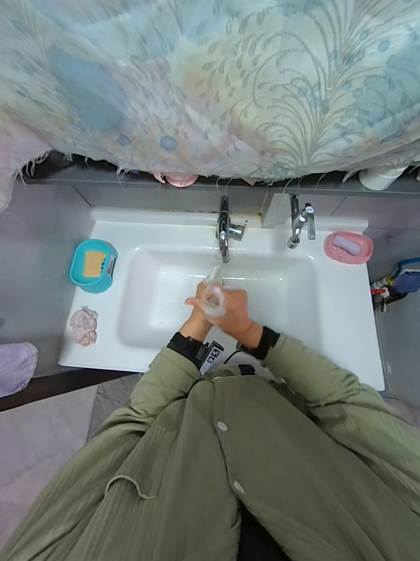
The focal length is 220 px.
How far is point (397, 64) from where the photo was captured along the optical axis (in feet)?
0.706

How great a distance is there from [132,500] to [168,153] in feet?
1.406

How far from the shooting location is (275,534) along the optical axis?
6.77 inches

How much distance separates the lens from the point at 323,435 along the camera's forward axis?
0.319 m

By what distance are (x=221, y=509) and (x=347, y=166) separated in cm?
45.5

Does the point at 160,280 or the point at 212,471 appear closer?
the point at 212,471

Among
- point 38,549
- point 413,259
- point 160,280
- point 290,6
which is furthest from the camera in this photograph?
point 413,259

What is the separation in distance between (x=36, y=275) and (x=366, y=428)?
2.427 ft

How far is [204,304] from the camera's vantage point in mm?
414

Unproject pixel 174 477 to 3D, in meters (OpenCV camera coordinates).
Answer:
(-0.036, 0.197, 0.219)

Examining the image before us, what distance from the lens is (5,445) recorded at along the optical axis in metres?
1.218

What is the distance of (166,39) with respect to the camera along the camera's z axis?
22.5 centimetres

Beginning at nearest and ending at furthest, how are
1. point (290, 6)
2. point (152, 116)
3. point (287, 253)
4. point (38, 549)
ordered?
1. point (38, 549)
2. point (290, 6)
3. point (152, 116)
4. point (287, 253)

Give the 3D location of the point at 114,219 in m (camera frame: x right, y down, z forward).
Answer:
(-0.331, -0.214, 0.761)

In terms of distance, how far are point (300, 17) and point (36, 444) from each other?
1914mm

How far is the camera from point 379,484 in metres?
0.232

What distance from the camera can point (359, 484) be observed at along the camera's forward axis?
0.763 ft

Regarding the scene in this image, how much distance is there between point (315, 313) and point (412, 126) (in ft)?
1.662

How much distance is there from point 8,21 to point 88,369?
0.728 m

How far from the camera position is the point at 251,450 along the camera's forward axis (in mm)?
268

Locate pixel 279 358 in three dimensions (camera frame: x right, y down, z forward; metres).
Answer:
(0.126, 0.141, 0.396)

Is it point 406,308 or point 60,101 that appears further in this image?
point 406,308

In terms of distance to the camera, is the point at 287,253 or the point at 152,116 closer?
the point at 152,116
